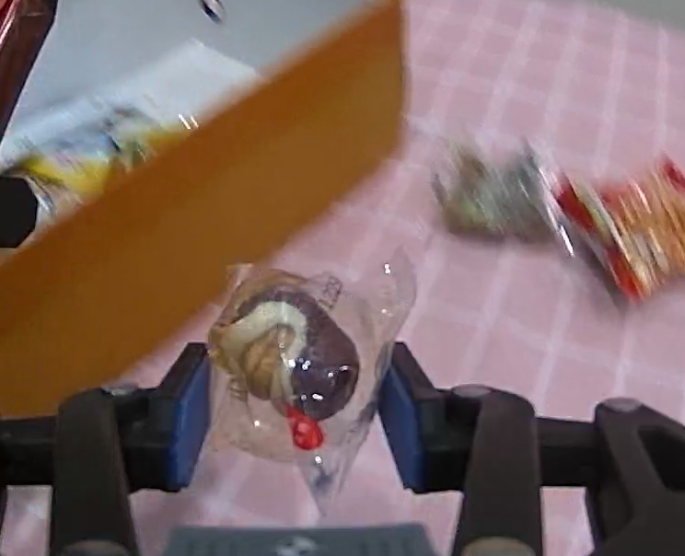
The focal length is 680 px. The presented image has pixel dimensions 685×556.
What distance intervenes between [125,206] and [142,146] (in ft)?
0.428

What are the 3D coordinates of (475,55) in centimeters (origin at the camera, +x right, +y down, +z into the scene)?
(9.8, -15.9, 47.7)

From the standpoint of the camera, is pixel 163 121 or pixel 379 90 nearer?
pixel 379 90

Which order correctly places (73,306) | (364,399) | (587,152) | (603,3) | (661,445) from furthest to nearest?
(603,3)
(587,152)
(73,306)
(364,399)
(661,445)

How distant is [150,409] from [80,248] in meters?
0.179

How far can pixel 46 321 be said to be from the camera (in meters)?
0.267

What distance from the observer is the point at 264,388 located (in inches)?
5.12

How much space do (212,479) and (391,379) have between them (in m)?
0.205

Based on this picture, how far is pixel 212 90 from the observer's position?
46.4 cm

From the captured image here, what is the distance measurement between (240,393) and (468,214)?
0.249 meters

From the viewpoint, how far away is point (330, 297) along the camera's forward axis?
13.9 cm

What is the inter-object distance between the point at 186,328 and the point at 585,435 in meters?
0.276

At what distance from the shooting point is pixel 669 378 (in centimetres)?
31.0

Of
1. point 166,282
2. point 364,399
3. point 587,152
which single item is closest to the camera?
point 364,399

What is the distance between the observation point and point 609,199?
1.122 ft

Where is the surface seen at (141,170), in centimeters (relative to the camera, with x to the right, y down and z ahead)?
(-8.0, -4.2, 26.4)

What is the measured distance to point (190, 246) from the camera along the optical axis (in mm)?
312

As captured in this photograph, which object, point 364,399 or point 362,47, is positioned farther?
point 362,47

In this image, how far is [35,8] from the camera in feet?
0.522

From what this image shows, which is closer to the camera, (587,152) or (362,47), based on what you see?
(362,47)

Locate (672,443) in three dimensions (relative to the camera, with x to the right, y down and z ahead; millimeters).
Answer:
(43, 22, 81)

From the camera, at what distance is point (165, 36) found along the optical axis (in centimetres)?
47.9

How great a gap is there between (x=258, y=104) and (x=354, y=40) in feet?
0.219
